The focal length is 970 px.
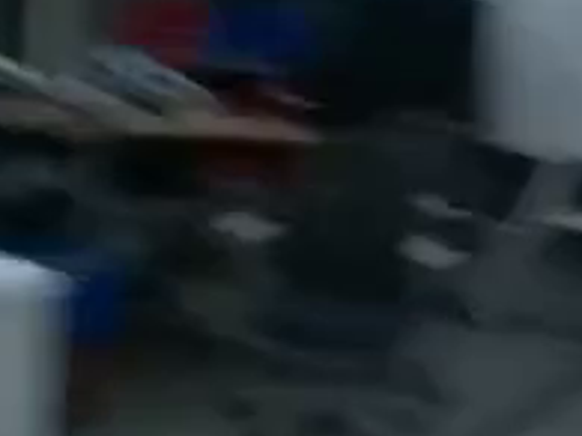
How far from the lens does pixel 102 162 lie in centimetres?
390.0

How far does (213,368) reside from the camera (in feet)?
13.13

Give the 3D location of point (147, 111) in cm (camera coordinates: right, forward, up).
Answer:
(-48.9, 386.5, 37.2)

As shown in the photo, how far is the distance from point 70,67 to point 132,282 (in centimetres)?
141.6

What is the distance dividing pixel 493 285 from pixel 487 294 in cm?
5.7

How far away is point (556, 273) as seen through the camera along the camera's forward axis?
4634mm

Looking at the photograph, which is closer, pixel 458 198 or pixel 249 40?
pixel 458 198

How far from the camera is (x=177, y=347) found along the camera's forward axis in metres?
4.25

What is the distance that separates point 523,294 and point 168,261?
1756 millimetres

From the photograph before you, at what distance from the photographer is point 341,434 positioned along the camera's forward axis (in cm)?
331.2

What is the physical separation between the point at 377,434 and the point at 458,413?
13.02 inches

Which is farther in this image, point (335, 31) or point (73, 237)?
point (335, 31)

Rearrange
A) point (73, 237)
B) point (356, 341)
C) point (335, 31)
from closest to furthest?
point (356, 341) → point (73, 237) → point (335, 31)

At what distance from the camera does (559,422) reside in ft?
10.59

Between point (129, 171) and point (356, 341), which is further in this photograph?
point (129, 171)

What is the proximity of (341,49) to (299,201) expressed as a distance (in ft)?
3.07

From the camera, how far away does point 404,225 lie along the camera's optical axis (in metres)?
3.19

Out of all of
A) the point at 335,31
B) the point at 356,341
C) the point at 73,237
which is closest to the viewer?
the point at 356,341

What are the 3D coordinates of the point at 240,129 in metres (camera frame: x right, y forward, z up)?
(-0.168, 3.916, 0.324)

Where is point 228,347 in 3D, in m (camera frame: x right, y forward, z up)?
(-0.243, 4.135, -0.536)

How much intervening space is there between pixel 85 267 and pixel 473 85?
5.286ft

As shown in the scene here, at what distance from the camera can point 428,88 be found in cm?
393.3

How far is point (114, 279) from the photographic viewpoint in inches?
129.64
